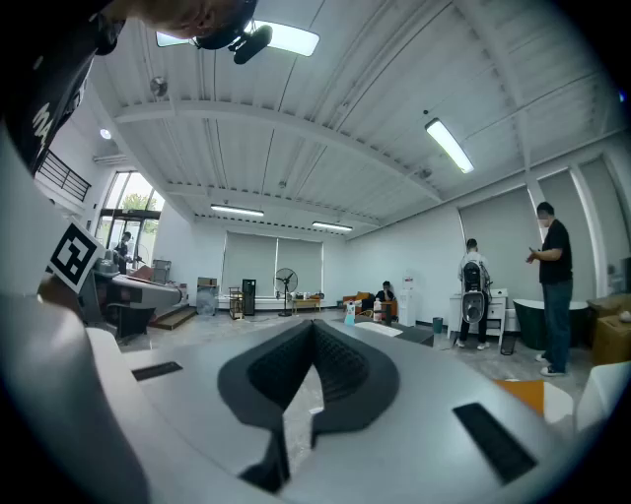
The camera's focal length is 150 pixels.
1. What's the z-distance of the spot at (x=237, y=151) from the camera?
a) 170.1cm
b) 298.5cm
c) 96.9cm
a
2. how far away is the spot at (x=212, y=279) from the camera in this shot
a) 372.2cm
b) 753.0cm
a
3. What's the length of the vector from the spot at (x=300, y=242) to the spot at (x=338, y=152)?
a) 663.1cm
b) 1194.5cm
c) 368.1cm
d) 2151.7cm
c
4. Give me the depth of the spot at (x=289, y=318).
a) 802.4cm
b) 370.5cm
b
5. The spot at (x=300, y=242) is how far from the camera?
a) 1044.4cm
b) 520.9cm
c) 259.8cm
b
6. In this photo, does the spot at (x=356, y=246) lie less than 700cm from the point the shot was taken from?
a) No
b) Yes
b
